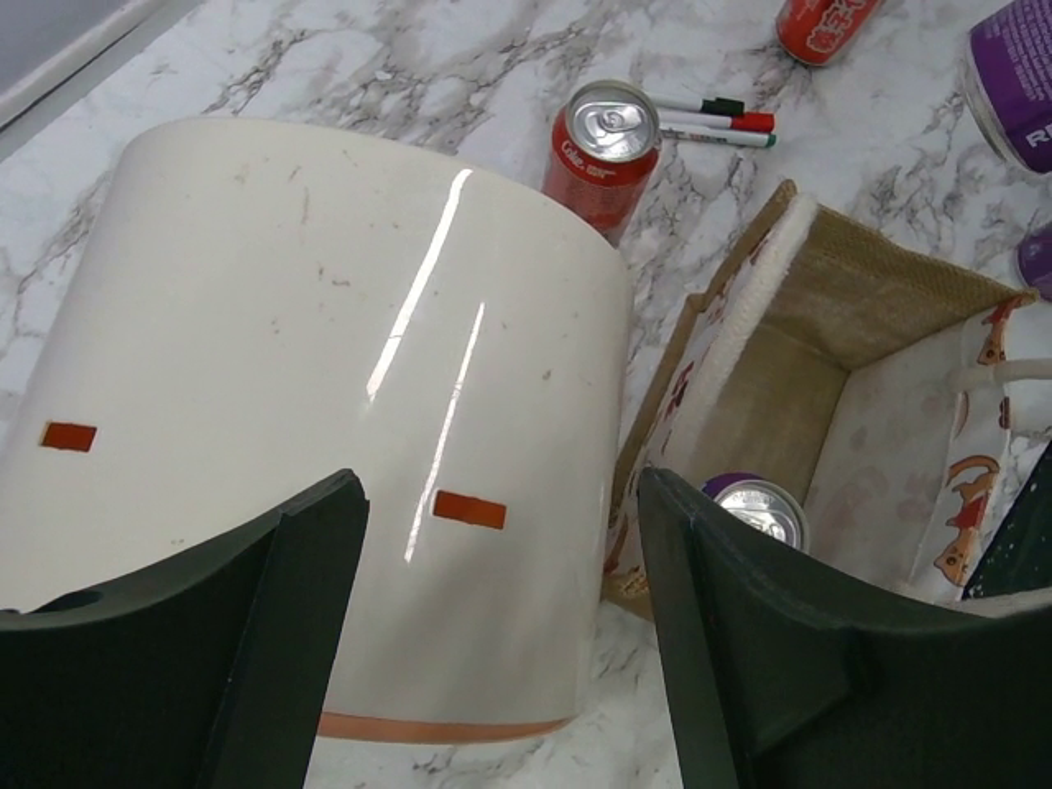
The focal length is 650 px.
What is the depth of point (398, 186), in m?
0.195
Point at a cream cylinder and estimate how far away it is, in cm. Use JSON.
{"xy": [329, 362], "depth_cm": 17.9}
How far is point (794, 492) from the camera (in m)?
0.434
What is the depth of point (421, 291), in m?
0.190
